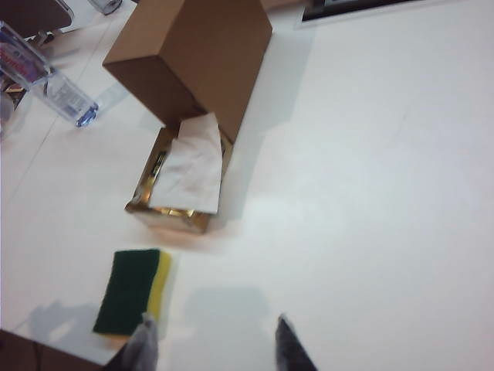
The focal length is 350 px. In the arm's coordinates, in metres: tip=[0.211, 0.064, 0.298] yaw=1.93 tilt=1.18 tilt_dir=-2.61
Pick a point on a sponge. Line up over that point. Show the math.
Sponge: pixel (133, 290)
Spot straight below the gripper: below the image
Gap right in the image ≈ -0.248 m
Gap up in the image ≈ 0.105 m
Image right, in the arm's axes = (cos(yaw), sin(yaw)) = (cos(1.93), sin(1.93)) = (-0.352, 0.936)
Image up, in the arm's axes = (-sin(yaw), cos(yaw)) = (-0.936, -0.352)
Move = gap right × image right + gap up × image up = -0.248 × (-0.352, 0.936) + 0.105 × (-0.936, -0.352) = (-0.011, -0.269) m
New position = tip + move = (0.211, 0.064) + (-0.011, -0.269) = (0.200, -0.205) m
Length of the move = √((-0.011)² + (-0.269)²) = 0.269 m
Already lined up (within 0.02 m)? 0.269 ≥ 0.02, so no
